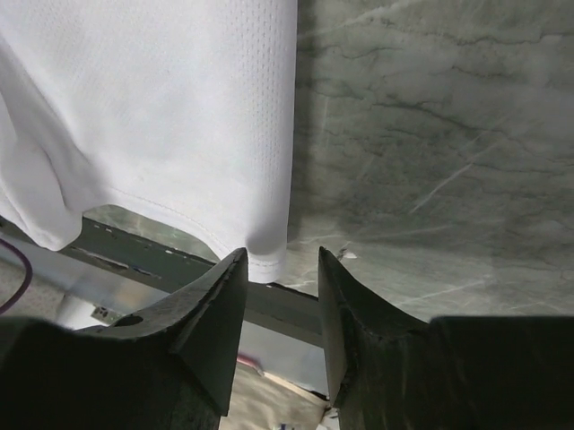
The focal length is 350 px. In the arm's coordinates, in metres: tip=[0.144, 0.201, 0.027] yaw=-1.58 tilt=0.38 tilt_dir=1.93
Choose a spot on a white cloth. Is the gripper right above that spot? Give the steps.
White cloth: pixel (144, 107)
Spot straight below the gripper: (292, 233)
Gap right in the picture ≈ -0.053 m
Gap up in the picture ≈ 0.054 m
Picture right, in the arm's axes = (cos(yaw), sin(yaw)) = (cos(-1.58), sin(-1.58)) = (-0.009, -1.000)
Picture up, in the arm's axes = (-sin(yaw), cos(yaw)) = (1.000, -0.009)
Move = gap right × picture right + gap up × picture up = -0.053 × (-0.009, -1.000) + 0.054 × (1.000, -0.009) = (0.054, 0.053) m
New position = tip + move = (0.144, 0.201) + (0.054, 0.053) = (0.198, 0.254) m
Length of the move = √(0.054² + 0.053²) = 0.076 m
Lined up (within 0.02 m)? 0.076 ≥ 0.02, so no
